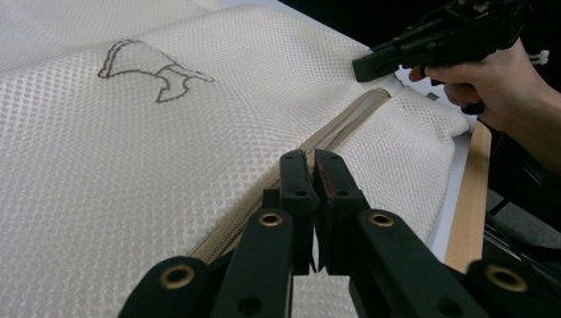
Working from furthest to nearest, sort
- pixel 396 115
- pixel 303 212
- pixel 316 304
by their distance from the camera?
pixel 396 115
pixel 316 304
pixel 303 212

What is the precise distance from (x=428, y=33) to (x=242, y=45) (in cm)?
17.5

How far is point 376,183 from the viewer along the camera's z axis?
0.638 feet

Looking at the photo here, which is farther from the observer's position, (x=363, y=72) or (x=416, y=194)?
(x=363, y=72)

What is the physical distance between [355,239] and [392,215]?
1.1 centimetres

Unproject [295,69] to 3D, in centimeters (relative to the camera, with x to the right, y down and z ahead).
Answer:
(1.5, -9.1, 29.3)

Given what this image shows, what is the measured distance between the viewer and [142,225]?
0.488 ft

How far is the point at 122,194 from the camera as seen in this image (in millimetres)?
162

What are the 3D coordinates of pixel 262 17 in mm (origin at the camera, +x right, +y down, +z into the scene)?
(-19, -154, 311)

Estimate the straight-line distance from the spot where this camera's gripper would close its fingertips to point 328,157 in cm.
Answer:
1.3

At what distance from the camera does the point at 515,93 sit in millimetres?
255

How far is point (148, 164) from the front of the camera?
0.174m

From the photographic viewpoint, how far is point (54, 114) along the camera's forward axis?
7.22 inches

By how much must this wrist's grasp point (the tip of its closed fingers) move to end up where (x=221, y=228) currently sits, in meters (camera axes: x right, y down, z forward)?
(-0.036, 0.024, 0.016)

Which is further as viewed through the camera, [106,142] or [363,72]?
[363,72]

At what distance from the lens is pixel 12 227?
0.139 meters

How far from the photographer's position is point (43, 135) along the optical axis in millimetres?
175

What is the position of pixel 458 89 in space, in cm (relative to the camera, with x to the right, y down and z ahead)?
(17.3, -6.8, 27.7)

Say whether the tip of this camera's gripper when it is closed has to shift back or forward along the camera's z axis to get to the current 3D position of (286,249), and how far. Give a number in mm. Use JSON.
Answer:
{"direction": "back", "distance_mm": 50}

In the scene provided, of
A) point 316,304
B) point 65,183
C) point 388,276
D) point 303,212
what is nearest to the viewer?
point 388,276

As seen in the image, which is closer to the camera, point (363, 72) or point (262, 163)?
point (262, 163)

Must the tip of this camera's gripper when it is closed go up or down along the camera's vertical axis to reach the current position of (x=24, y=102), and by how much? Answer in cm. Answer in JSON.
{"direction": "up", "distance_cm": 4.3}

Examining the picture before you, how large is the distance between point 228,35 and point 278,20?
59 mm

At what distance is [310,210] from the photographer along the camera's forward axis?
82mm

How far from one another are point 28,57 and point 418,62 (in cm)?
33.4

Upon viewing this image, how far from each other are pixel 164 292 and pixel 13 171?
0.168m
